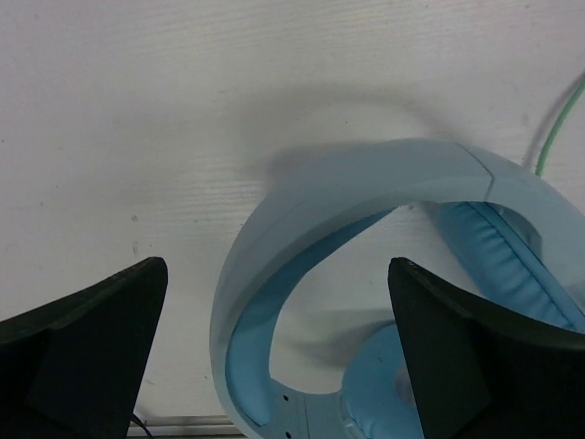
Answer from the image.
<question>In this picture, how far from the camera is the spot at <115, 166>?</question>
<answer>24.1 cm</answer>
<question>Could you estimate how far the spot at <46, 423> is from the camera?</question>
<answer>7.6 cm</answer>
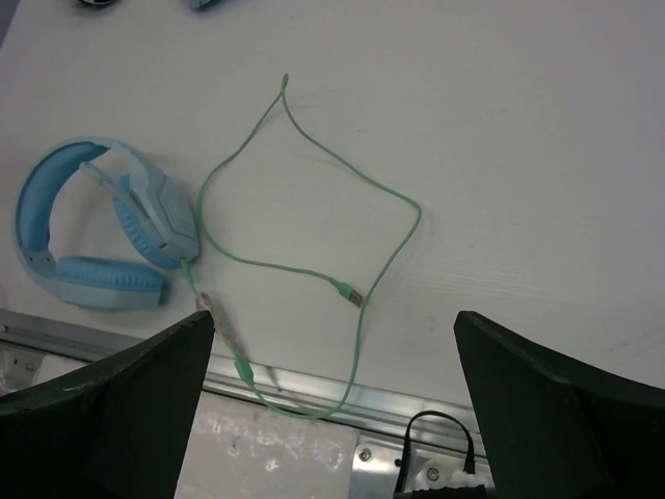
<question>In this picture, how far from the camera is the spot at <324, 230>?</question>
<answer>44.4 cm</answer>
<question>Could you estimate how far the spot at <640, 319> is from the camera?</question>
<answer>33.8 cm</answer>
